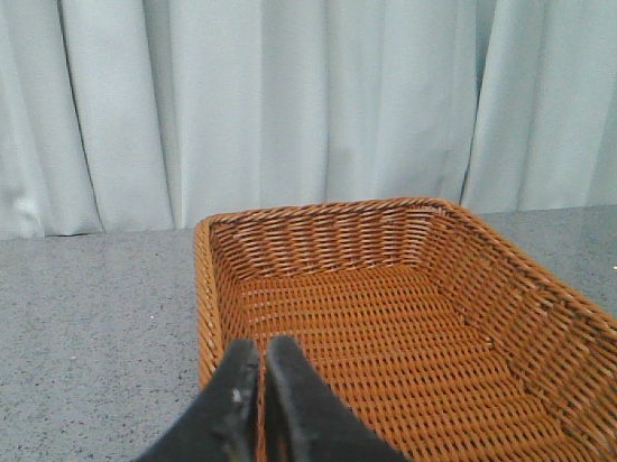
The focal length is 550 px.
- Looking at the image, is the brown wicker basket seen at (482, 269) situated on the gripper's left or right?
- right
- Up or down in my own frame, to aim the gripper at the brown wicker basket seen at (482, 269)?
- down
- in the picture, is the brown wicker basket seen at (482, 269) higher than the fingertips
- yes
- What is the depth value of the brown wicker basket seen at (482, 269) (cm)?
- 43.0 cm
